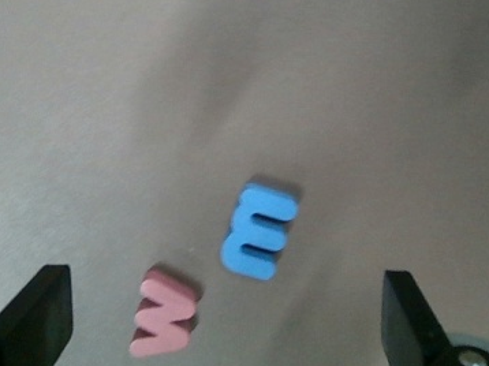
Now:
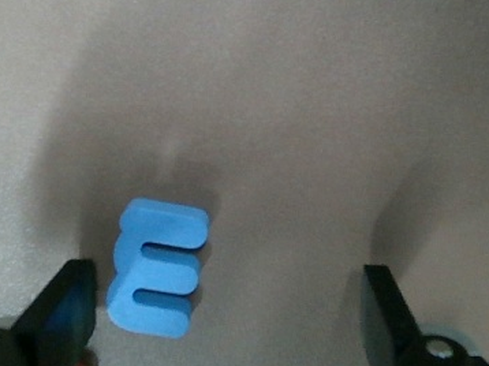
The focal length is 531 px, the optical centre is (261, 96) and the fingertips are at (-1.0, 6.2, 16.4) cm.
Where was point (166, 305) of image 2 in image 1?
[261, 257]
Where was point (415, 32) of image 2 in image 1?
[447, 95]
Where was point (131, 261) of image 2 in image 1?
[243, 224]
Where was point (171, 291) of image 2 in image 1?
[266, 248]
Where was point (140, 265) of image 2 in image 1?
[248, 228]
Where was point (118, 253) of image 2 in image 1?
[235, 218]
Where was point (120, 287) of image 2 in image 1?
[233, 241]
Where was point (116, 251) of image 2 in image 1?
[234, 217]
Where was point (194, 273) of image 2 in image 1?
[283, 238]
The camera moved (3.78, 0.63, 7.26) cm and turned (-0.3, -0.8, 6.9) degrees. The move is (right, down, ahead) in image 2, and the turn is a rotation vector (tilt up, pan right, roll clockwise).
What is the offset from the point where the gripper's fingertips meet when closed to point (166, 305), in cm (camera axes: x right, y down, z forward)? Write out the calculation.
Same point in image 1: (261, 257)
Lens distortion: small
Without the rotation = (261, 257) rotated by (0.3, 0.8, -6.9) degrees = (288, 252)
Shift in x = 288 - 166 = 122 px
Pixels from centre = 288 - 261 = 27 px
Depth = (focal length · move right - pixels from centre · move ahead) / shift = (531 · 3.78 - 27 · 7.26) / 122 = (2007.18 - 196.02) / 122 = 1811.16 / 122 = 14.8 cm
Right of the camera = (x - centre x) · depth / focal length = (166 - 261) · 14.8 / 531 = -2.6 cm
Down from the camera = (y - centre y) · depth / focal length = (305 - 96) · 14.8 / 531 = 5.8 cm
From the fingertips = (right, down, depth) - fingertips = (-2.6, 5.8, 14.8) - (-1.0, 6.2, 16.4) = (-1.6, -0.4, -1.6) cm
Would the fingertips close on that exact spot? yes
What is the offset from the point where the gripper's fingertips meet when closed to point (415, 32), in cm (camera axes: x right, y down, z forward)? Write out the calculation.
Same point in image 1: (447, 95)
Lens distortion: small
Without the rotation = (447, 95) rotated by (0.3, 0.8, -6.9) degrees = (454, 69)
Shift in x = 454 - 415 = 39 px
Pixels from centre = 454 - 261 = 193 px
Depth = (focal length · move right - pixels from centre · move ahead) / shift = (531 · 3.78 - 193 · 7.26) / 39 = (2007.18 - 1401.18) / 39 = 606 / 39 = 15.5 cm
Right of the camera = (x - centre x) · depth / focal length = (415 - 261) · 15.5 / 531 = 4.5 cm
Down from the camera = (y - centre y) · depth / focal length = (32 - 96) · 15.5 / 531 = -1.9 cm
From the fingertips = (right, down, depth) - fingertips = (4.5, -1.9, 15.5) - (-1.0, 6.2, 16.4) = (5.5, -8.1, -0.9) cm
Would the fingertips close on that exact spot? no
